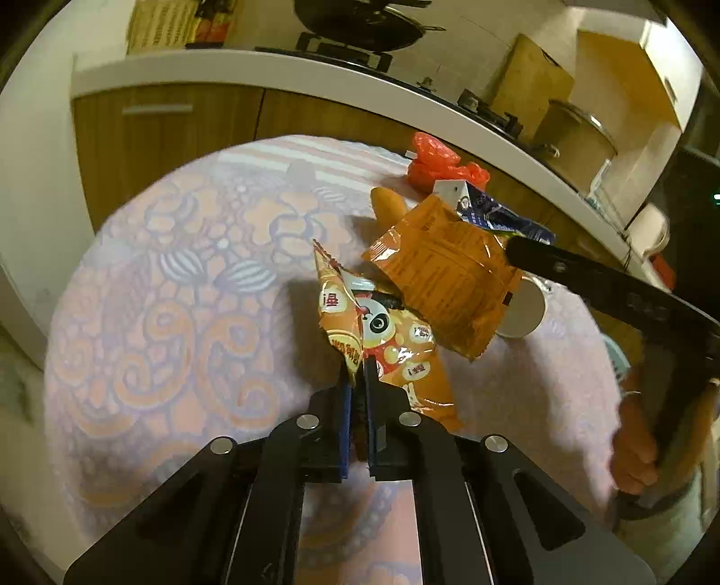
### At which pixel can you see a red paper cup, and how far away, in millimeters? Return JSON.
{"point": null, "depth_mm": null}

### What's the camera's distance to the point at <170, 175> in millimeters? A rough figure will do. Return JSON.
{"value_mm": 178}

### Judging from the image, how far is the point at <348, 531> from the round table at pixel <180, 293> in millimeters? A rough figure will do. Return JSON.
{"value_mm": 143}

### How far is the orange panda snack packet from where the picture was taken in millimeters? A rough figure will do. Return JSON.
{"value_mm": 143}

